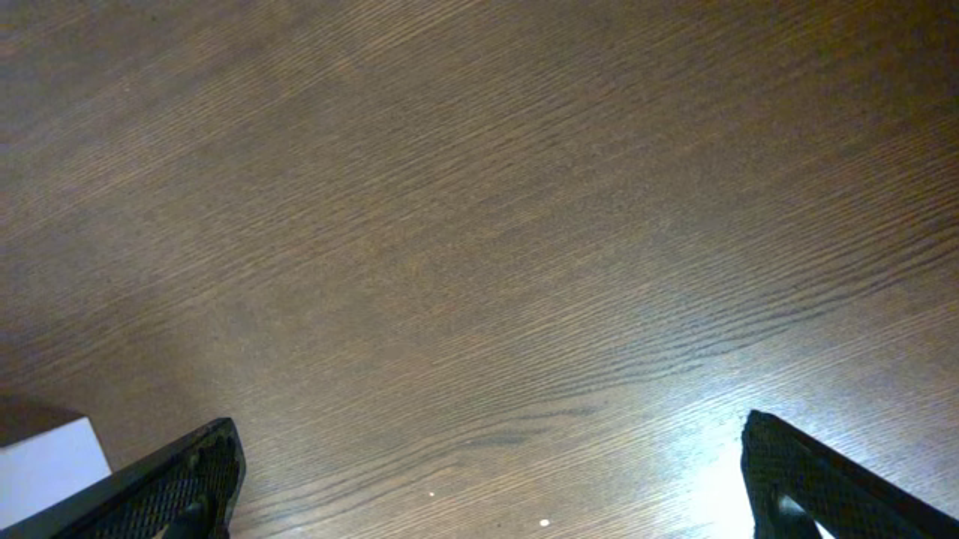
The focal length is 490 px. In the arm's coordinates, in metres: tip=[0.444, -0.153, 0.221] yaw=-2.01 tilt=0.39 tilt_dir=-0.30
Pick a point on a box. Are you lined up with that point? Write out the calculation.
Box: at (45, 452)
Going straight down, the gripper lands at: (495, 306)
Gap right in the image ≈ -0.289 m
Gap up in the image ≈ -0.097 m
Image right, in the arm's axes = (cos(yaw), sin(yaw)) = (cos(-2.01), sin(-2.01)) = (-0.425, -0.905)
Image up, in the arm's axes = (-sin(yaw), cos(yaw)) = (0.905, -0.425)
Move = gap right × image right + gap up × image up = -0.289 × (-0.425, -0.905) + (-0.097) × (0.905, -0.425) = (0.035, 0.303) m
Target = tip + move = (0.444, -0.153) + (0.035, 0.303) = (0.479, 0.150) m
Distance to move = √(0.035² + 0.303²) = 0.305 m
Lined up (within 0.02 m)? 0.305 ≥ 0.02, so no
